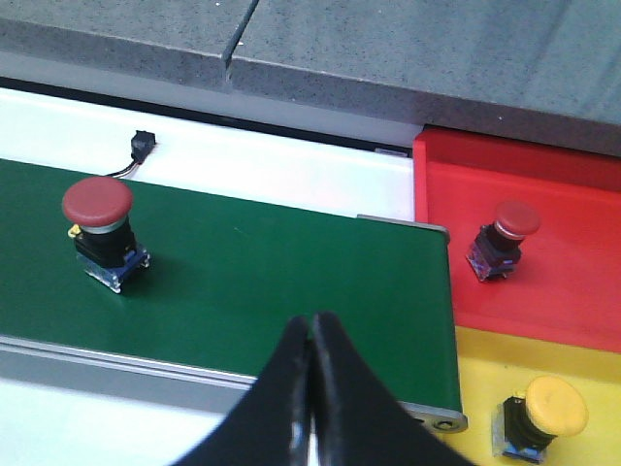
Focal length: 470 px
> The red-capped button at 98,201 doesn't move. Which way, right or left, does the yellow button at 557,412 need to travel in the image to reach it?
left
> The red tray at 561,295 stays put; if you carried the red-capped button at 98,201 there, would you move it right or left across the image?
right
> quick depth q: does the red tray at 561,295 need to go farther from the cam or closer to the cam to get to the red-capped button at 98,201?
closer
> Quick check: if the gripper pushes 8.8 cm straight ahead, do the fingertips stop short of the yellow button at 557,412? Return a boolean.
true
